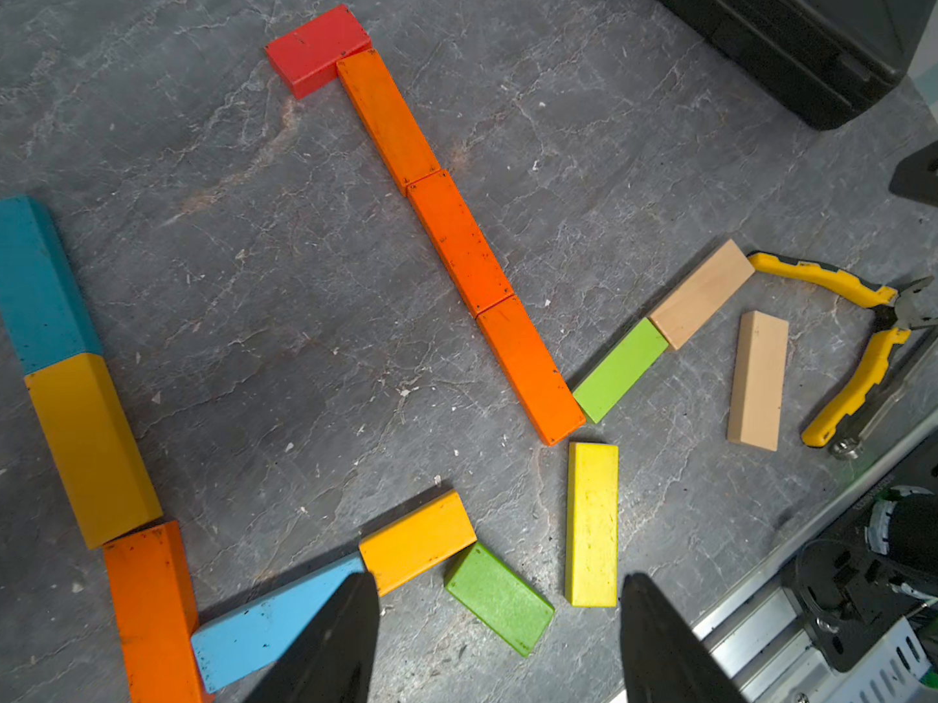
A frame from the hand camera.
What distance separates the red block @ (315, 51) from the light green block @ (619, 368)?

10.8 inches

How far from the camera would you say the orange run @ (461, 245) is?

10.8 inches

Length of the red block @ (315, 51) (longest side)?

2.4 inches

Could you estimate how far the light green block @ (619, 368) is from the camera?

11.2 inches

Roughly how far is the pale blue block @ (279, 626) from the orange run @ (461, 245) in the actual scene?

8.8 inches

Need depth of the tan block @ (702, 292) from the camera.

12.0 inches

